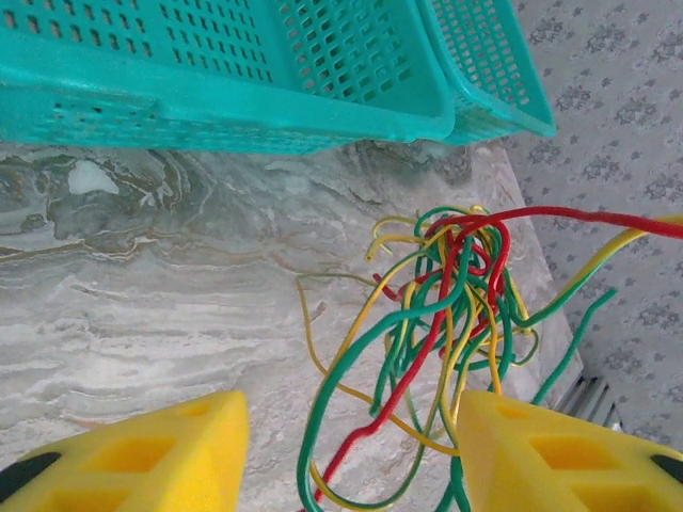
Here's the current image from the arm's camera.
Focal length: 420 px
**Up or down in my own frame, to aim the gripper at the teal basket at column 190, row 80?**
Up.

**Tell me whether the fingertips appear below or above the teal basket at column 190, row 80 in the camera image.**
Below.

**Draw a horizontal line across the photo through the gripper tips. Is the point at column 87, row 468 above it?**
No.

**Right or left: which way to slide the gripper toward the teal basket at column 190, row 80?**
Left.

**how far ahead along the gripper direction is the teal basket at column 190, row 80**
2.7 inches.

